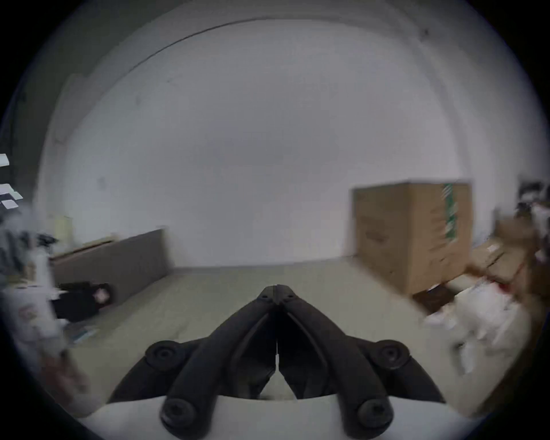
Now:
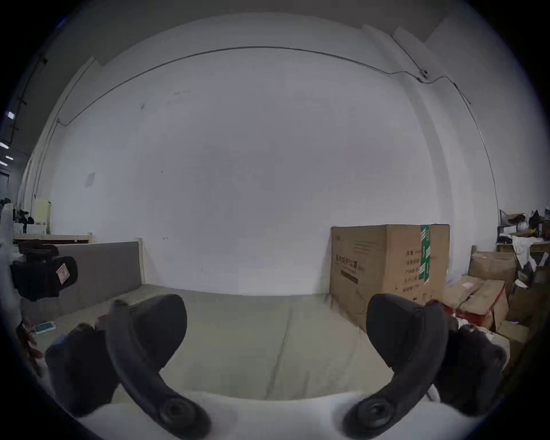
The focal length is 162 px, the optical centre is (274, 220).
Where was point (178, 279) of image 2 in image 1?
[206, 257]
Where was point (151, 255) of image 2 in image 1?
[177, 239]
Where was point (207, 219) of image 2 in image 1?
[226, 194]
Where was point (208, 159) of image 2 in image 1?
[218, 136]
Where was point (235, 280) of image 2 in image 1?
[262, 250]
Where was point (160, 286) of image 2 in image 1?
[190, 267]
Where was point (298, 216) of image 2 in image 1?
[317, 179]
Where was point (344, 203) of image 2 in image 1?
[363, 162]
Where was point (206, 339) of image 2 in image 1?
hidden
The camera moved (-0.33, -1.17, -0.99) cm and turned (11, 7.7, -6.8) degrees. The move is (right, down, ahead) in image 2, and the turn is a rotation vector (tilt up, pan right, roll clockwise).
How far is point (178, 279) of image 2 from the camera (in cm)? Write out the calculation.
Match in image 1: (206, 257)
Lens distortion: too large to triangulate
Depth by eye ~ 106.6 cm
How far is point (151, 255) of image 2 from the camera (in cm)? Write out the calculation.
Match in image 1: (177, 239)
Lens distortion: too large to triangulate
Depth by eye ~ 106.4 cm
